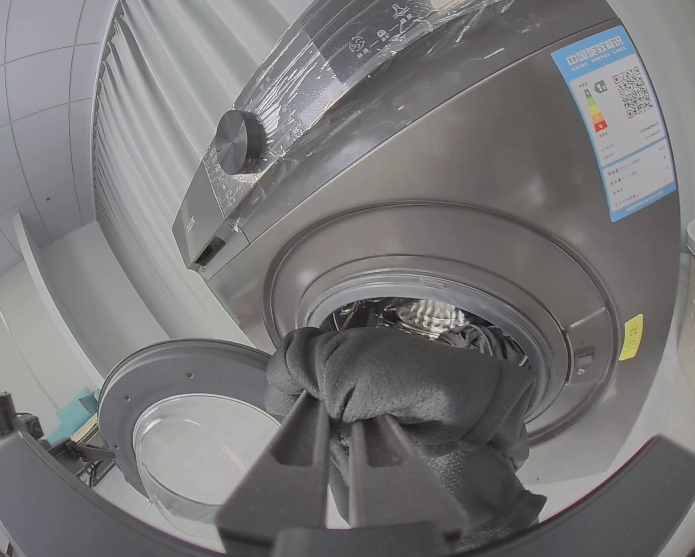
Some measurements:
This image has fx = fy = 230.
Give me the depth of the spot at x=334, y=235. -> 21.0 centimeters
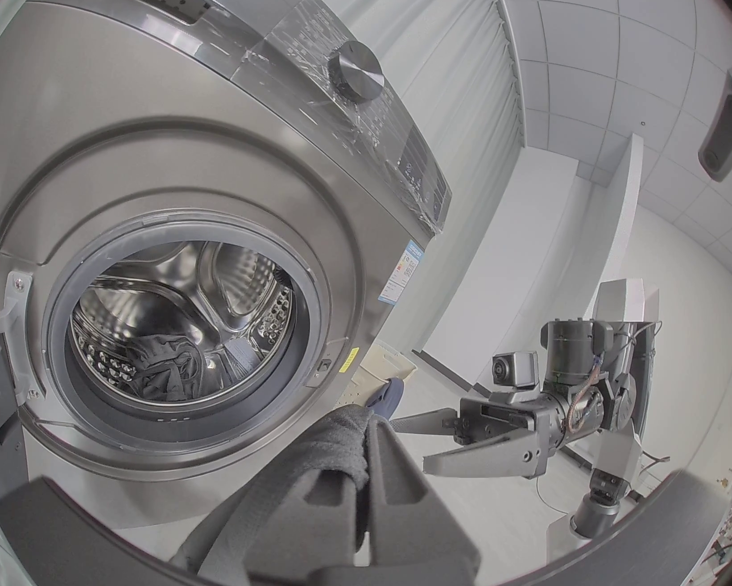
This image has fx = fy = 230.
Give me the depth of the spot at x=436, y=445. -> 106.7 centimeters
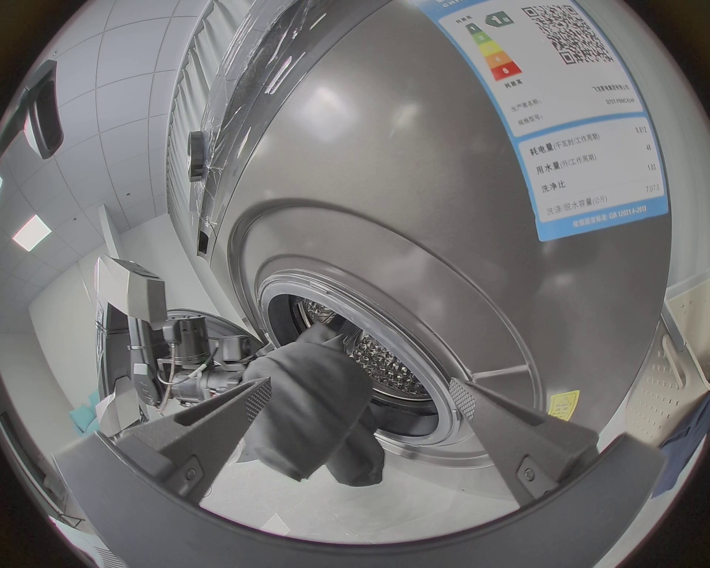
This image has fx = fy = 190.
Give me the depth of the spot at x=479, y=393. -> 7.2 centimeters
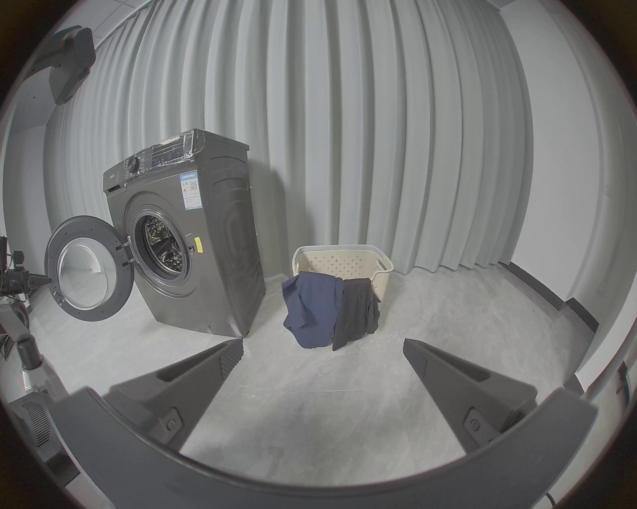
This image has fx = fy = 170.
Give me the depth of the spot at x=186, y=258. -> 52.8 centimeters
